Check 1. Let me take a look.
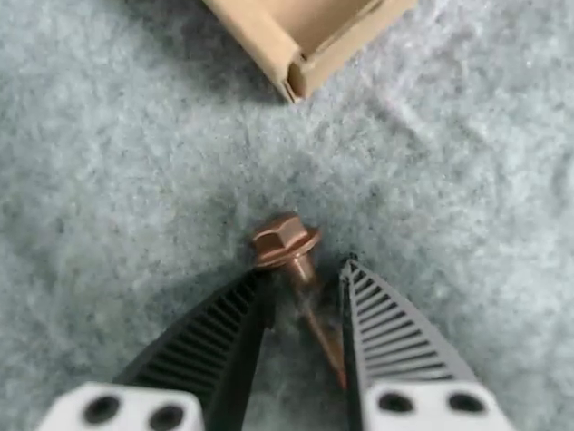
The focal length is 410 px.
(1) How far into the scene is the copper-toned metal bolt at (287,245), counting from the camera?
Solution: The z-distance from the camera to the copper-toned metal bolt at (287,245) is 4.3 inches.
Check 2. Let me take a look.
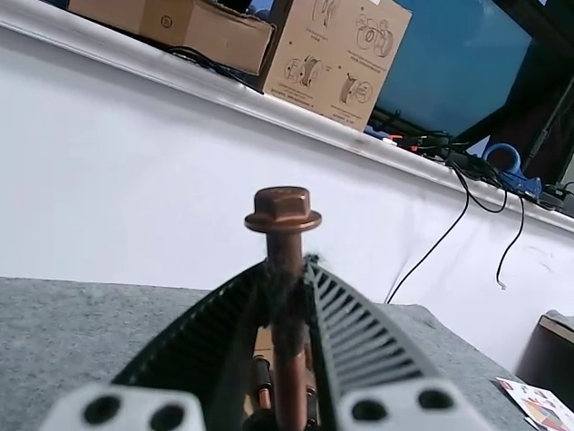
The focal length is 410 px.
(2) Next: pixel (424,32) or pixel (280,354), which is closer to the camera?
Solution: The nearer to the camera, of pixel (424,32) and pixel (280,354), is pixel (280,354).
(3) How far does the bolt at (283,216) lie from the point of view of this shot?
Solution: The bolt at (283,216) has a depth from the camera of 4.8 inches.
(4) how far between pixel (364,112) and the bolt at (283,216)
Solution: The Euclidean distance from pixel (364,112) to the bolt at (283,216) measures 20.0 inches.
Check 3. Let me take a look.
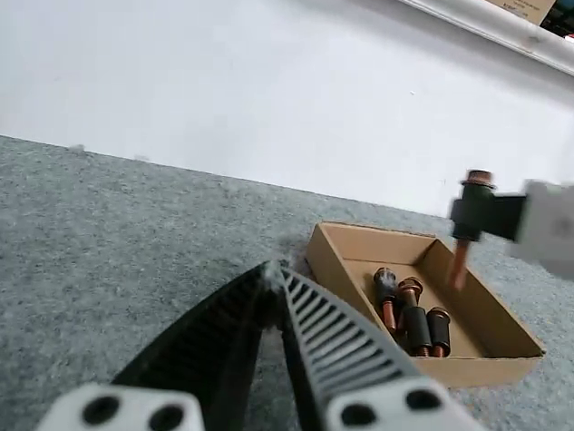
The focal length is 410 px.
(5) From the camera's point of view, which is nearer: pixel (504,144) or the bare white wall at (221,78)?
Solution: Pixel (504,144) and the bare white wall at (221,78) differ in depth, and the closer of them is the bare white wall at (221,78).
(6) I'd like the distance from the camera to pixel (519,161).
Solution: The distance between the lens and pixel (519,161) is 23.3 inches.
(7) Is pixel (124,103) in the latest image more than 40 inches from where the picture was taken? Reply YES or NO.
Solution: NO
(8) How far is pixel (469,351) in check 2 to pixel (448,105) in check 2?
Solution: The segment joining pixel (469,351) in check 2 and pixel (448,105) in check 2 has a length of 23.4 inches.
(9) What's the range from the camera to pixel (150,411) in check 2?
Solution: Pixel (150,411) in check 2 appears at a camera distance of 2.9 inches.
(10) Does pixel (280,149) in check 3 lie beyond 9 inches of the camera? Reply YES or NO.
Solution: YES
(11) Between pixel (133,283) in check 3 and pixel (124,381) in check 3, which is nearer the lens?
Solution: Comparing pixel (124,381) in check 3 with pixel (133,283) in check 3, the nearer to the camera is pixel (124,381) in check 3.
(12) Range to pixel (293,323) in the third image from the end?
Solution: Pixel (293,323) in the third image from the end lies at roughly 4.8 inches from the camera.
